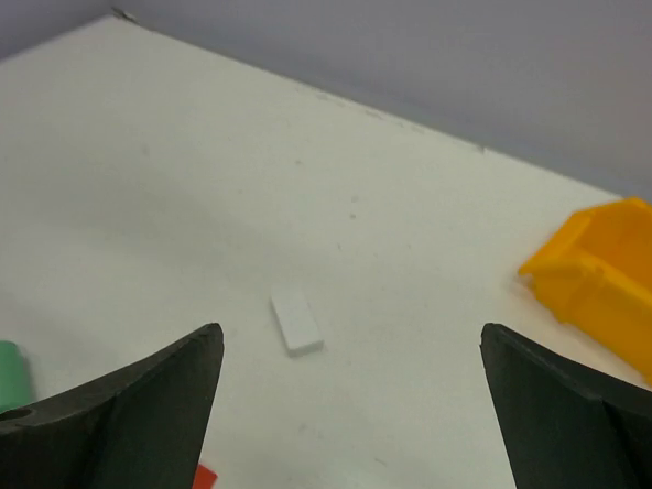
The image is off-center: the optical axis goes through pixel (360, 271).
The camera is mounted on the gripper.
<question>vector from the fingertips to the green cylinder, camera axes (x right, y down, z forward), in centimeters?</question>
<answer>(-25.7, 6.3, 17.1)</answer>
